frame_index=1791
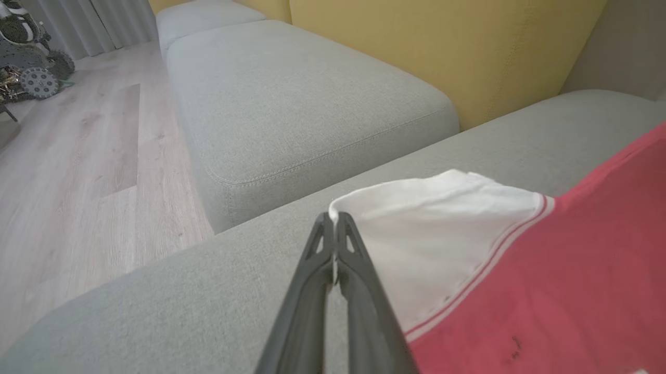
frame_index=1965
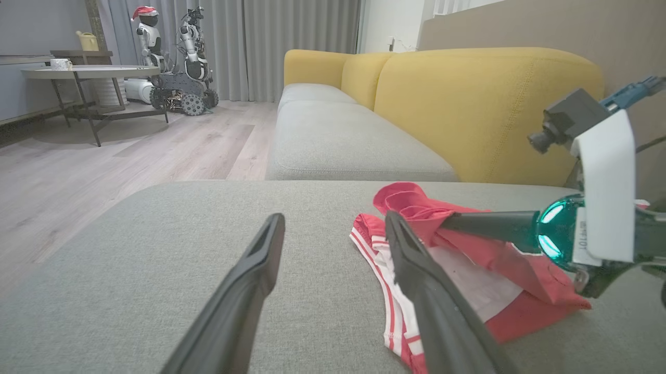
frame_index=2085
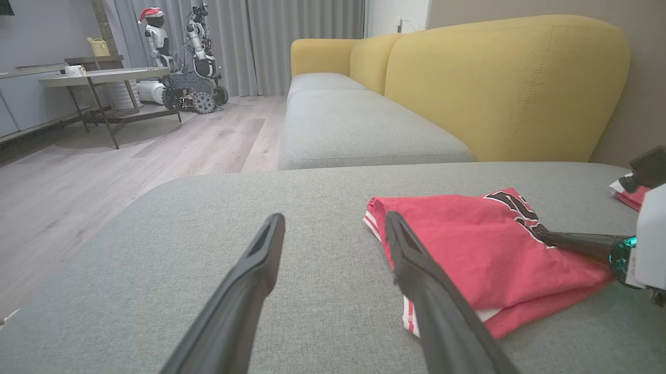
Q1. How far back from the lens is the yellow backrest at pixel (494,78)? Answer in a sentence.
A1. It's about 69 cm away.

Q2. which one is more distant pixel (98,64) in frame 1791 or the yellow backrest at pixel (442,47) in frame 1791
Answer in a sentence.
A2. Pixel (98,64) in frame 1791 is the farther one.

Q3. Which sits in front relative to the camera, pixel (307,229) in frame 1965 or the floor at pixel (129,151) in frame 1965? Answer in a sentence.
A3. Pixel (307,229) in frame 1965 is closest.

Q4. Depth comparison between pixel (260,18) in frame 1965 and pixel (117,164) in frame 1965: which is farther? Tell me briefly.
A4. Farther: pixel (260,18) in frame 1965

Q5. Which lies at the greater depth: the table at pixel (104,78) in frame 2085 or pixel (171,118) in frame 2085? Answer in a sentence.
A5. Pixel (171,118) in frame 2085, it's more distant.

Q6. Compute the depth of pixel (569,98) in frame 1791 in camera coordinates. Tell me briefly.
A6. Around 49 cm.

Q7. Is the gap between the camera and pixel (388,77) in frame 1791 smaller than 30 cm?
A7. No.

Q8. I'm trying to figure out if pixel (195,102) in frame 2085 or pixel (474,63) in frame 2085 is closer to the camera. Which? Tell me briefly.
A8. Closer: pixel (474,63) in frame 2085

